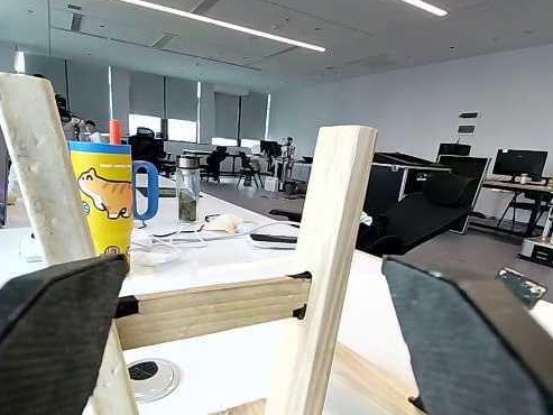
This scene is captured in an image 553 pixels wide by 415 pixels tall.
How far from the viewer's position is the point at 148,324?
0.497 ft

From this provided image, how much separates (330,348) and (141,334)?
0.368ft

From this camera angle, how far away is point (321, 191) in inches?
8.54

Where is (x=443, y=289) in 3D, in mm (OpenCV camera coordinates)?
(34, 17, 70)

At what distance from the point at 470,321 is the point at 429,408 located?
2.4 cm

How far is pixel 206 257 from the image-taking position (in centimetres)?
65.5

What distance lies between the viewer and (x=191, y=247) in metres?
0.71

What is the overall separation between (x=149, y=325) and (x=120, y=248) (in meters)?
0.40

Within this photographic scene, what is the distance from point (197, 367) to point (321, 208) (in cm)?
21.3

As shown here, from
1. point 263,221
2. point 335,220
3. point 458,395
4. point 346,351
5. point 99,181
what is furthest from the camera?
point 263,221

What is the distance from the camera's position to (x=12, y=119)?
0.378ft

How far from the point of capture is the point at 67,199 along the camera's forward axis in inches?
4.89

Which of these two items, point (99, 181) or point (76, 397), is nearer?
point (76, 397)

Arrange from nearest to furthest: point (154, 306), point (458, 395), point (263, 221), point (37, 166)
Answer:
point (458, 395), point (37, 166), point (154, 306), point (263, 221)

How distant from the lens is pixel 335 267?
0.20m

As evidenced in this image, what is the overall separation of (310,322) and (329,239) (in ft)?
0.17

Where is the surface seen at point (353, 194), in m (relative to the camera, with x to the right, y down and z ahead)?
(0.045, -0.007, 0.203)

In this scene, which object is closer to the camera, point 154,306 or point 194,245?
point 154,306

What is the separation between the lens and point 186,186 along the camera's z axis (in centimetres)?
90.7

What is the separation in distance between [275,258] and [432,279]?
614 millimetres

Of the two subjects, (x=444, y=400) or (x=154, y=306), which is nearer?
(x=444, y=400)

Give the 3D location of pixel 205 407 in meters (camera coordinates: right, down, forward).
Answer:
(-0.058, 0.165, 0.263)

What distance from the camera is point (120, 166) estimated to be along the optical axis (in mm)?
487
